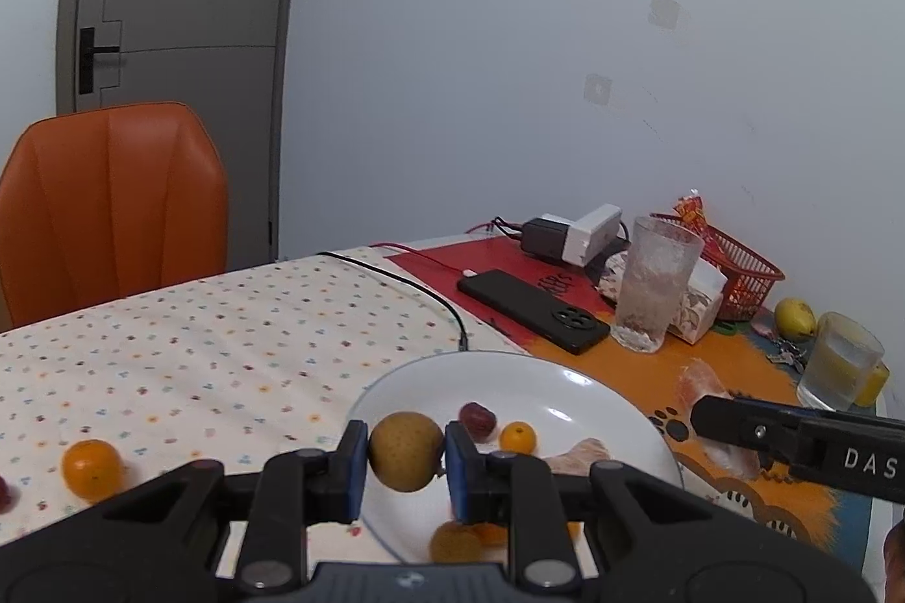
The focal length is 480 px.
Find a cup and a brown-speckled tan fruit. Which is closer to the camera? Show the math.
Cup: at (665, 252), depth ≈ 40.6 cm
Brown-speckled tan fruit: at (406, 442), depth ≈ 13.5 cm
Depths: 13.5 < 40.6
Closer: brown-speckled tan fruit
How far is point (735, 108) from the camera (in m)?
0.594
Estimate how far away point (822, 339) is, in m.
0.382
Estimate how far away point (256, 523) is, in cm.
7.3
